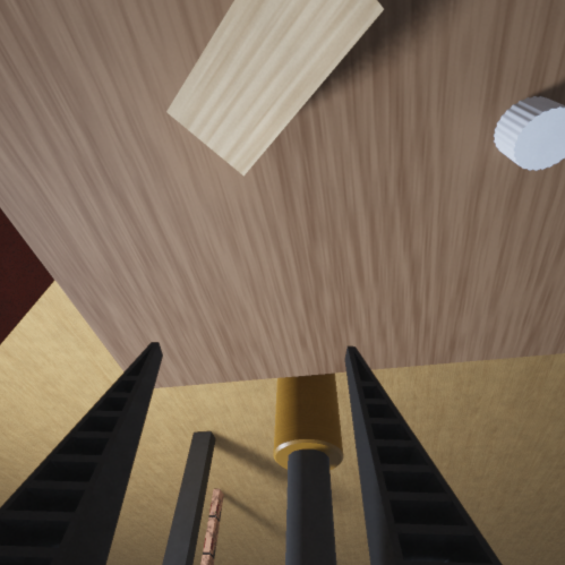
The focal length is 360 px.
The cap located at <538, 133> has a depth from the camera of 199 millimeters.
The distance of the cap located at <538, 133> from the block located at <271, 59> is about 151 millimeters.
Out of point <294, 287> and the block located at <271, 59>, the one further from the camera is point <294, 287>.
